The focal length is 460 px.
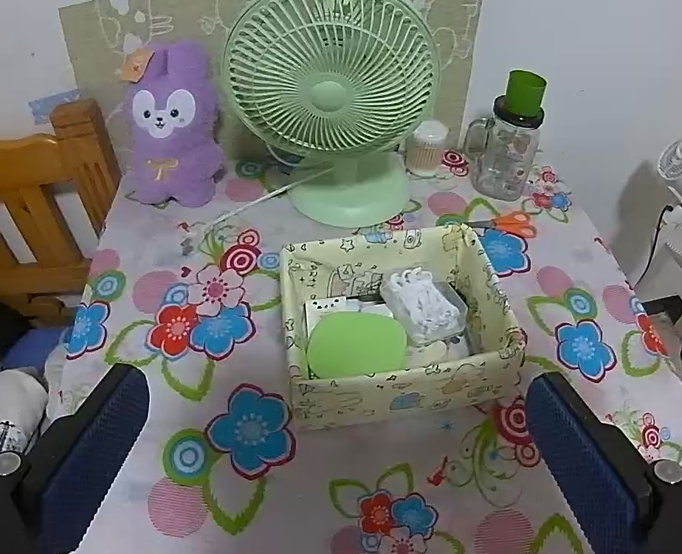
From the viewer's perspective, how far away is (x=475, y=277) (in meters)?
0.44

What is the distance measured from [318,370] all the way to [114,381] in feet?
1.05

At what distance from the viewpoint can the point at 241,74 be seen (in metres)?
0.40

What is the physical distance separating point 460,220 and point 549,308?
0.18m

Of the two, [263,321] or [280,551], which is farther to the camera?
[263,321]

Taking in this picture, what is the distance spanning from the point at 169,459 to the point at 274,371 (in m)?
0.14

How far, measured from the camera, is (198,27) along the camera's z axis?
51.7 centimetres

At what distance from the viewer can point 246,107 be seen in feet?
1.45

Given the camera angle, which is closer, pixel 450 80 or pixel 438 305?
pixel 438 305

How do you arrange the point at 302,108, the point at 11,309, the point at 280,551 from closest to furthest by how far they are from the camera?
the point at 280,551, the point at 302,108, the point at 11,309

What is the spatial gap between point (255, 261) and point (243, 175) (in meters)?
0.18

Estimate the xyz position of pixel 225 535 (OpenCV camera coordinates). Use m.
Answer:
(-0.098, 0.226, 0.339)

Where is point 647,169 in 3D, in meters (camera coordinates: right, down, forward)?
(0.686, -0.224, 0.821)

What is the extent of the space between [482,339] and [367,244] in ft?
0.48

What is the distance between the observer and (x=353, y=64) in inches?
14.69

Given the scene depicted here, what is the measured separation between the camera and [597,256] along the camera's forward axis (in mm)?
562

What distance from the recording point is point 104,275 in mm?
521

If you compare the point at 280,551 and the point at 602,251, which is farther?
the point at 602,251

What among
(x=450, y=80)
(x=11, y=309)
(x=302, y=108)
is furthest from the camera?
(x=11, y=309)

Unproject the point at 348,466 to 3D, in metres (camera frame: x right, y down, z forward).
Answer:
(0.007, 0.173, 0.387)

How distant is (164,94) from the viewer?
0.52 m

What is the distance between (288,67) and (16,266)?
0.74 m

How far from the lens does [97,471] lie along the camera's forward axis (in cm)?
8.1
